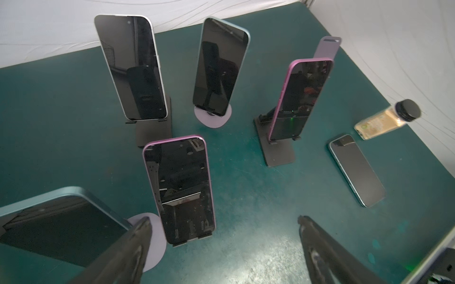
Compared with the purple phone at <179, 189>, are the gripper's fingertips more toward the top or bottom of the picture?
Bottom
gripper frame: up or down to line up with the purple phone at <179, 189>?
Down
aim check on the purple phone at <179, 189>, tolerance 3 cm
No
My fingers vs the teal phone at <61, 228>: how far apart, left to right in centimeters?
Left: 14.2 cm
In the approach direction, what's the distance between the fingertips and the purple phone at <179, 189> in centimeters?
9.2 cm
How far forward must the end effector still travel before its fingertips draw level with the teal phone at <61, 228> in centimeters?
3.1 cm
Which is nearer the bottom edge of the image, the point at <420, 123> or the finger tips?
The finger tips
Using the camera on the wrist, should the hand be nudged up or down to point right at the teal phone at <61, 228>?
Down
